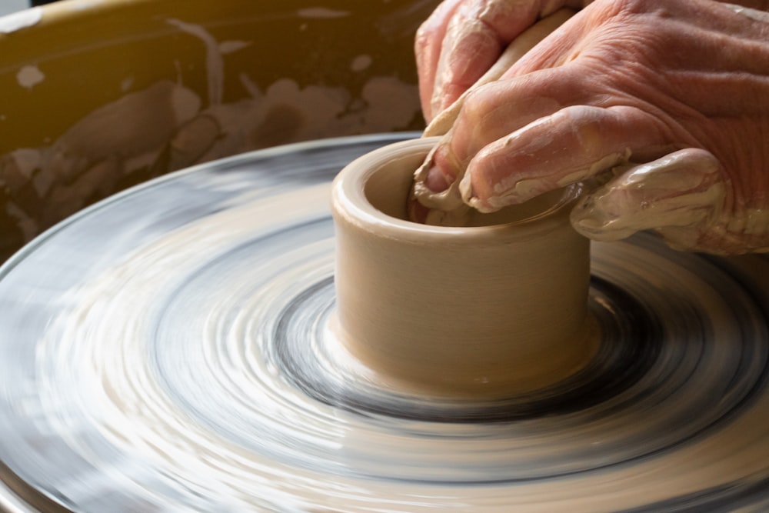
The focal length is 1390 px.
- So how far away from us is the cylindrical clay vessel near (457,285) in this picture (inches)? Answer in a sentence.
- From the lens, the cylindrical clay vessel near (457,285) is about 20.2 in away.
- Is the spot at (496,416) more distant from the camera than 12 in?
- Yes
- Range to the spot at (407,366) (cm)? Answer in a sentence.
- The spot at (407,366) is at a depth of 53.7 cm.
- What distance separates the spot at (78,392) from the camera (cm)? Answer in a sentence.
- The distance from the camera to the spot at (78,392) is 54.1 cm.
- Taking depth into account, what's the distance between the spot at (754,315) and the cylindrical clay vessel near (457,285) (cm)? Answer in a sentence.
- A straight line from the spot at (754,315) to the cylindrical clay vessel near (457,285) would be 14.6 cm long.
